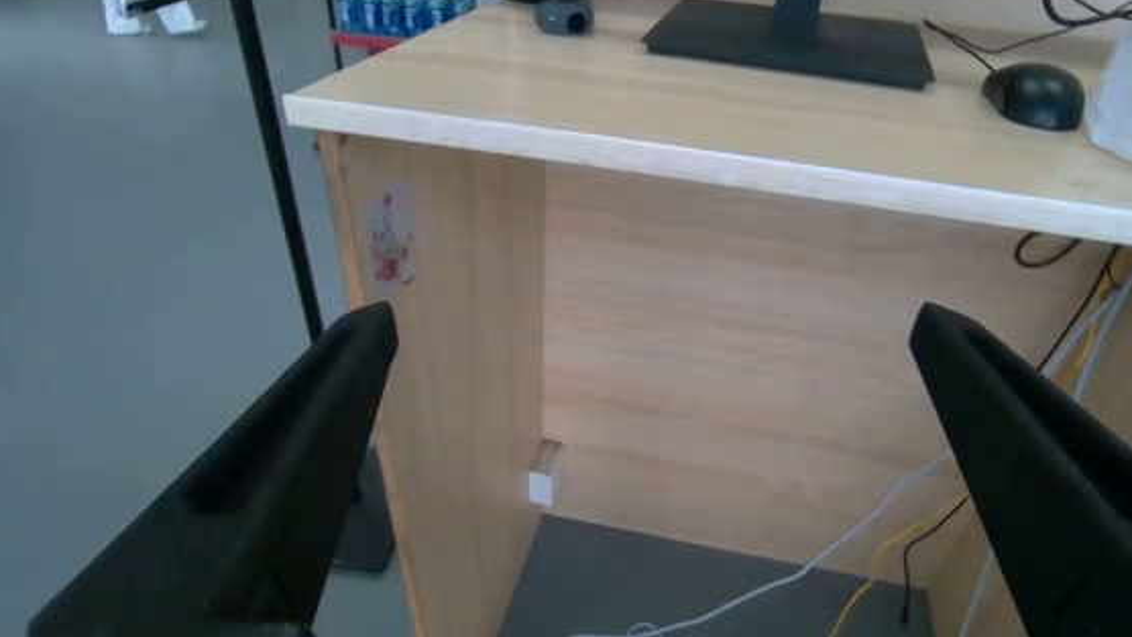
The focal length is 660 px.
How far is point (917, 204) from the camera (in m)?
0.35
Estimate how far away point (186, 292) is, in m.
1.83
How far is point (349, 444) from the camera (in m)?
0.11
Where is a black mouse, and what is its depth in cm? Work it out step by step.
Position in the image: (1033, 92)
Endpoints: (984, 81), (1084, 106)
Size in pixels = √((1084 − 984)² + (106 − 81)²) = 103 px
Actual size ≈ 7.2 cm
Distance = focal length × actual size / size in pixels = 660 × 7.2 / 103 = 46.1 cm
